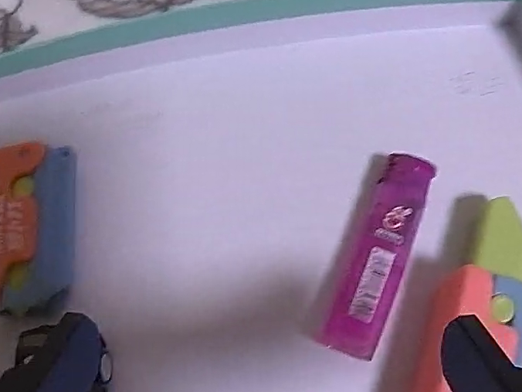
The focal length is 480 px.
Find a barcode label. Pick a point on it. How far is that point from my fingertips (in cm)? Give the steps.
Where the fingertips would meet: pixel (269, 316), depth ~ 12.9 cm
Barcode label: pixel (379, 263), depth ~ 16.3 cm
Forward = object depth - fingertip depth = 16.3 - 12.9 = 3.4 cm
Right of the fingertips ~ 3.9 cm
Down from the fingertips ~ -0.9 cm
Straight-line distance = sqrt(forward**2 + right**2 + down**2) = sqrt(3.4**2 + 3.9**2 + (-0.9)**2) = 5.3 cm
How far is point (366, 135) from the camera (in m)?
0.199
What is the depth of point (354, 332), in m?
0.154
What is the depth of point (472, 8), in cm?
21.4
